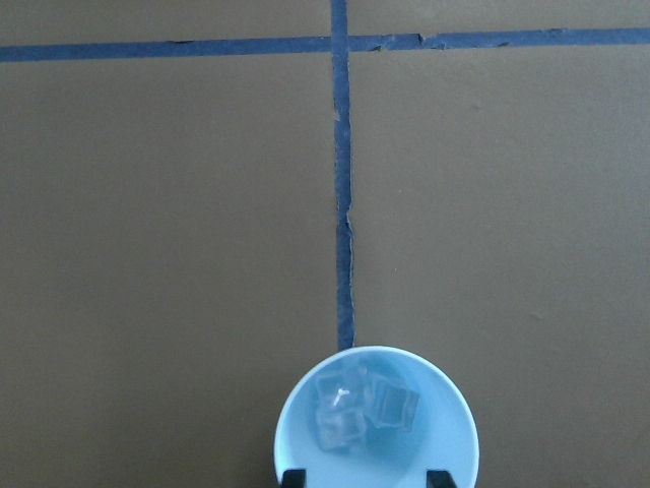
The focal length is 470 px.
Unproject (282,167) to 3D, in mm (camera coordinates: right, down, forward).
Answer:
(-25, -44, 272)

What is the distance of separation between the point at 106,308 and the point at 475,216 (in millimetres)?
216

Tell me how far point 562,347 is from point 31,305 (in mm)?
299

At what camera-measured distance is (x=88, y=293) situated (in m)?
0.266

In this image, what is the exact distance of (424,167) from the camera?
27.2 centimetres

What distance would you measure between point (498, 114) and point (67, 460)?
31.1 cm

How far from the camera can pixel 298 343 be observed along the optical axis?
10.33 inches

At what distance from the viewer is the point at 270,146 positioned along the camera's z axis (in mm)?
274

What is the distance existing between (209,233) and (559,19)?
24.3cm

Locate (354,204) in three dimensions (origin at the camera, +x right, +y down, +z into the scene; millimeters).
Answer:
(16, -22, 270)

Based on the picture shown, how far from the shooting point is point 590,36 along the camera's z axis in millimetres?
279

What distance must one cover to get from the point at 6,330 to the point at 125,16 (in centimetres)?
19.6

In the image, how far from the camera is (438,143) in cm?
27.3

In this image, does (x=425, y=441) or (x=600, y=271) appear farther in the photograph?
(x=600, y=271)

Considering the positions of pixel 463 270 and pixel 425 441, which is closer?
pixel 425 441

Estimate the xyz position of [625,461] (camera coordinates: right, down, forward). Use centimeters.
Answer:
(16.3, 11.9, 25.5)

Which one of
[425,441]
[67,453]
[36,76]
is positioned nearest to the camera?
[425,441]

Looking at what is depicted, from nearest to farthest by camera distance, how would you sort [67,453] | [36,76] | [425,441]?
1. [425,441]
2. [67,453]
3. [36,76]

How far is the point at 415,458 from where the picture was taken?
22.5cm

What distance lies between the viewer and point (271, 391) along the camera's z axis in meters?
0.260

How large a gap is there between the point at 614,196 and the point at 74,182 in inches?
12.29

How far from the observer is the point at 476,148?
0.895 feet
